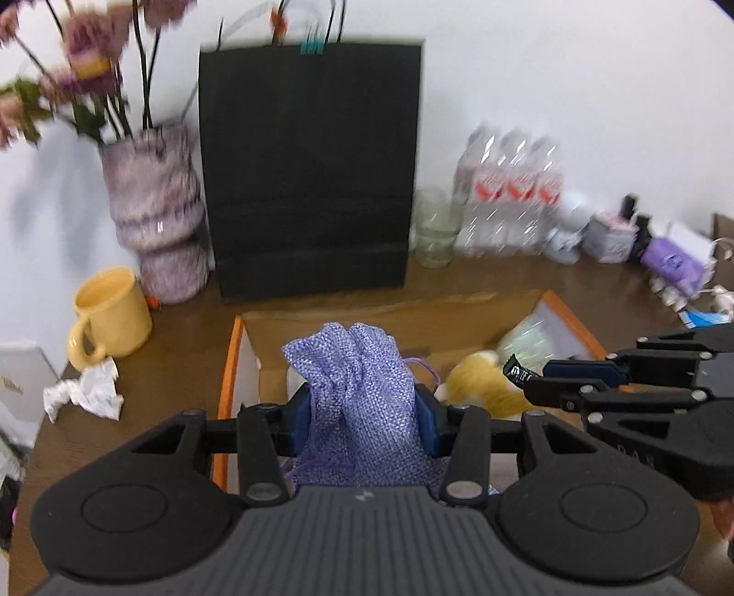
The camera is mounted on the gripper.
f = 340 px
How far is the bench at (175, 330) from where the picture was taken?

It's roughly 39.6 cm from the lens.

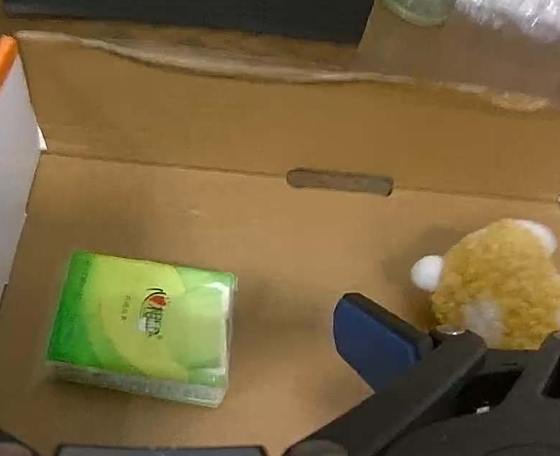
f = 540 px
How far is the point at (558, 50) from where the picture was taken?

It's roughly 46.1 cm from the lens.

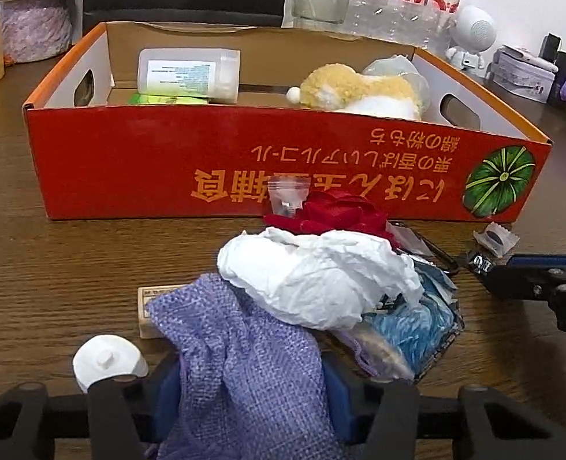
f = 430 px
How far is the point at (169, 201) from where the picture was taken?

It's roughly 23.4 cm from the lens.

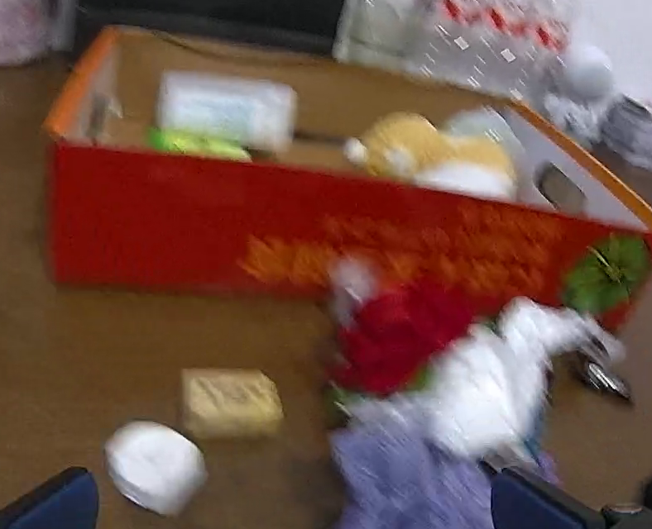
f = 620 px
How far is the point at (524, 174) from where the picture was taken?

It's roughly 47.5 cm from the lens.

